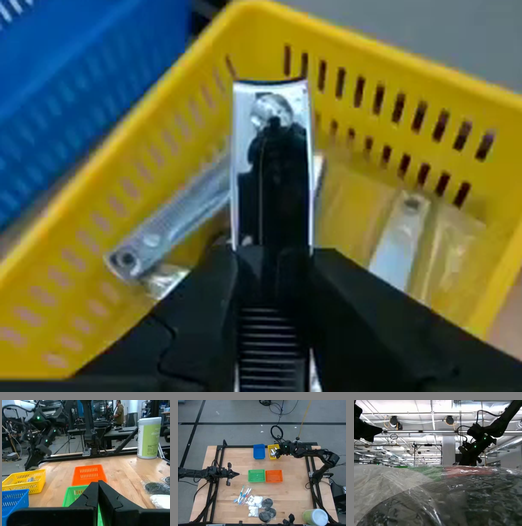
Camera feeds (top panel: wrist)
Of the silvery clipper at (267,161) and the spot at pixel (85,71), the camera is farther from the spot at pixel (85,71).
Of the spot at pixel (35,62) and the spot at pixel (463,278), the camera is farther from the spot at pixel (35,62).
Of the spot at pixel (108,22) and the spot at pixel (393,21), the camera is farther from the spot at pixel (393,21).
The real-world distance between the silvery clipper at (267,161) and the spot at pixel (393,21) is approximately 126.5 cm.
Relative to the camera, the spot at pixel (312,52) sits at a depth of 18.4 cm.
Judging by eye, the spot at pixel (98,298) is 18.4 cm from the camera.
